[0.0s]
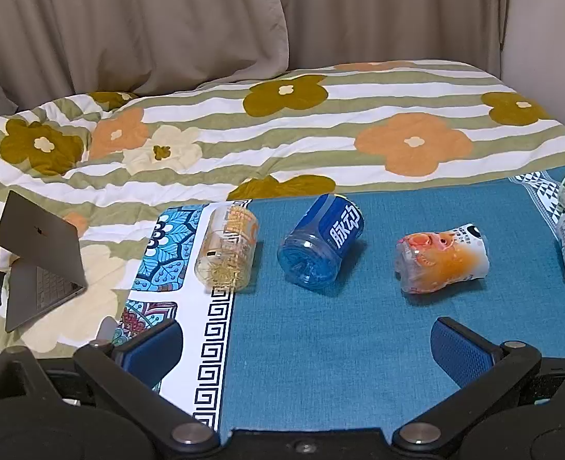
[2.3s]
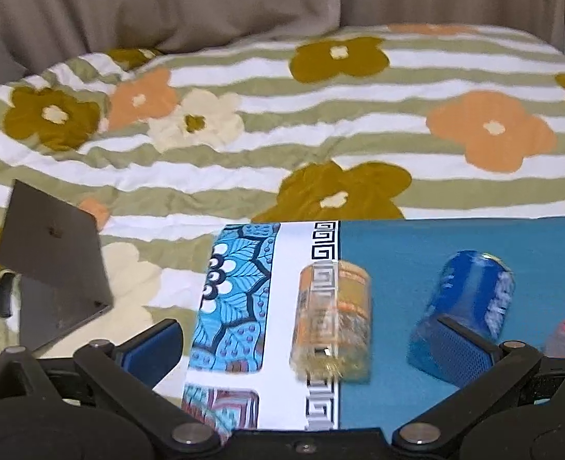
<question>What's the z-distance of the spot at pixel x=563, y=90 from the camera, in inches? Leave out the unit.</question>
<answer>30.1</answer>
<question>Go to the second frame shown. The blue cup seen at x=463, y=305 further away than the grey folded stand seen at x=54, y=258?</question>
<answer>no</answer>
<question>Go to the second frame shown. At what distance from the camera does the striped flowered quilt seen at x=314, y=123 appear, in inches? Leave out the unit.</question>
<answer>32.3</answer>
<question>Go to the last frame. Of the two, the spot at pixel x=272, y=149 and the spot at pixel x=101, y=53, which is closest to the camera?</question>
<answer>spot at pixel x=272, y=149</answer>
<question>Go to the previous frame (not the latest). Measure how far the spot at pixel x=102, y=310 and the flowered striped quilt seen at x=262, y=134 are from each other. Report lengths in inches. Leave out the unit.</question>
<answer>24.3</answer>
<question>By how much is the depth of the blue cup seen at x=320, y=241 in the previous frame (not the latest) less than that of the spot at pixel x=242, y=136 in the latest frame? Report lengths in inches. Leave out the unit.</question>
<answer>18.9</answer>
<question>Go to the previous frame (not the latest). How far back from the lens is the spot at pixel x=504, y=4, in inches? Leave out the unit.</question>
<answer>43.6</answer>
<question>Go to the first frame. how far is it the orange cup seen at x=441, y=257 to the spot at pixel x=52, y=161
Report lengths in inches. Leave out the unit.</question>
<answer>45.9</answer>
